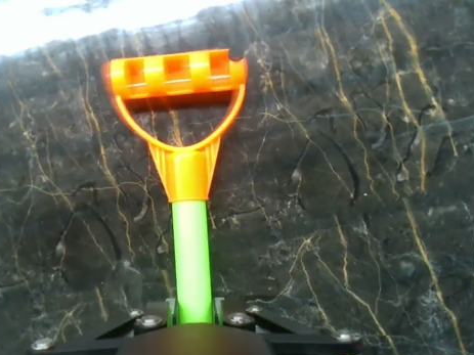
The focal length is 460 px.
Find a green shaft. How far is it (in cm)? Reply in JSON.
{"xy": [194, 298], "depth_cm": 20.3}
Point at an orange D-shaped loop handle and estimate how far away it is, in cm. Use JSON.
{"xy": [198, 72], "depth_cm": 23.6}
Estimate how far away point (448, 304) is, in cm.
26.5
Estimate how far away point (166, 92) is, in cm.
25.8
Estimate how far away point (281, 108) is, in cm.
27.4
